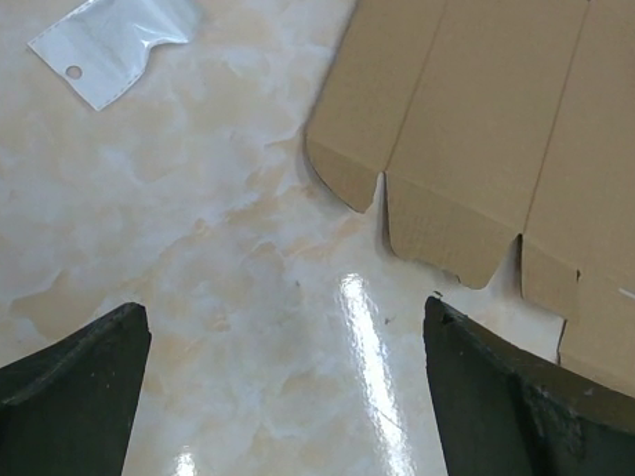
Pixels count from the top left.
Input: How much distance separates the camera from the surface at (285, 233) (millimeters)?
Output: 289 millimeters
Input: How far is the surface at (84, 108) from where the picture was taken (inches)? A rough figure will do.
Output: 11 inches
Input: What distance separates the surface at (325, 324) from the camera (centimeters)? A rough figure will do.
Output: 29 centimeters
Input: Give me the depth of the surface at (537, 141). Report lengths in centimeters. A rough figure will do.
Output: 35 centimeters
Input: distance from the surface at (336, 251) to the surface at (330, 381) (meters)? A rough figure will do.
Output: 0.07 meters
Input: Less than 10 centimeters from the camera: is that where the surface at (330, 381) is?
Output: no
